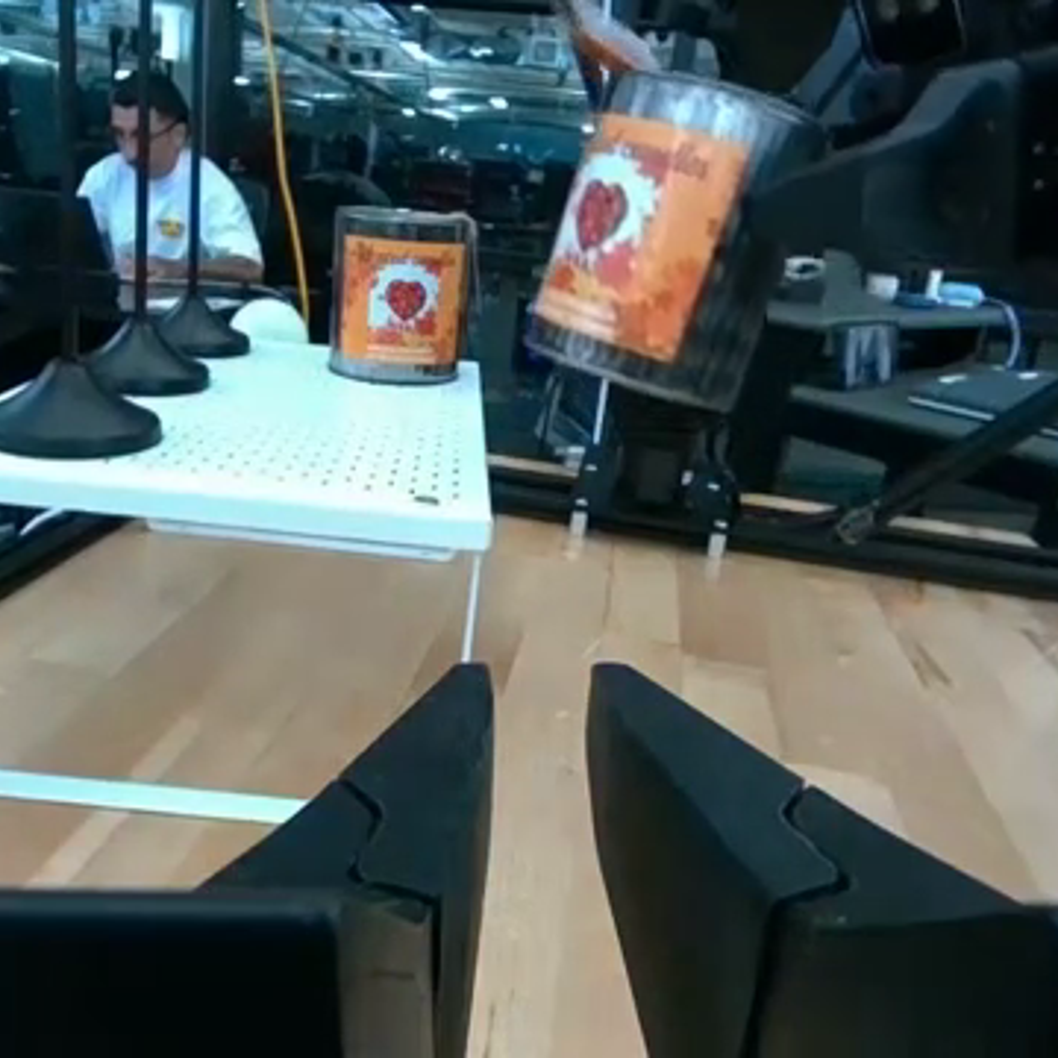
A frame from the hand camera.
Q: Does the orange label at (656, 180) stretch wider than 20 mm? Reply YES or NO.
A: YES
Q: Estimate the camera's range to the orange label at (656, 180). Give it in millimeters. Number only.
A: 280
